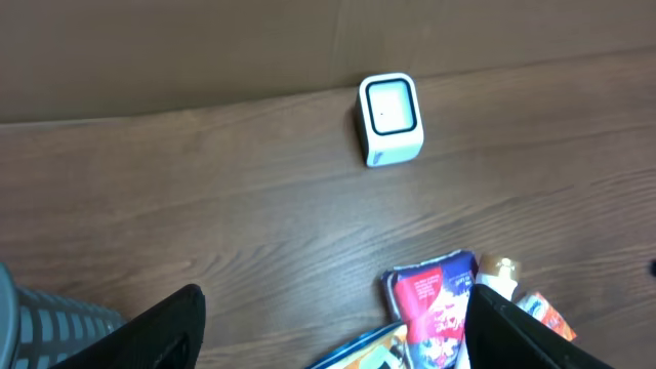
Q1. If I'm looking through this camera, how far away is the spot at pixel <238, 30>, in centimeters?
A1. 45.7

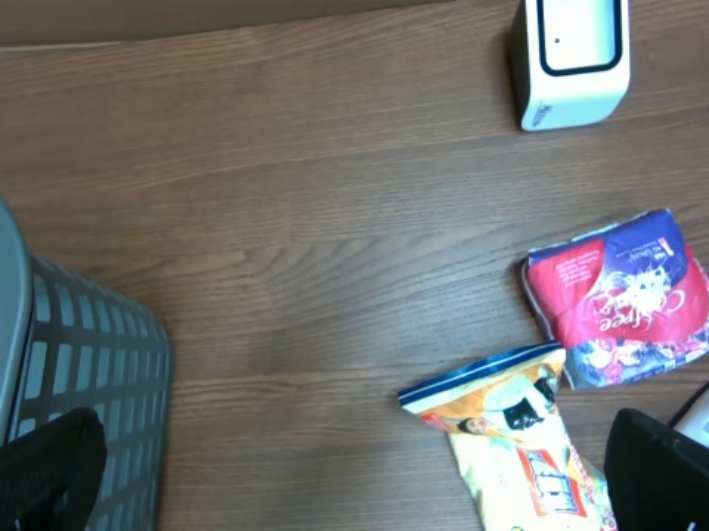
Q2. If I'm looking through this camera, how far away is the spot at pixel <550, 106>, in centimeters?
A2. 44.9

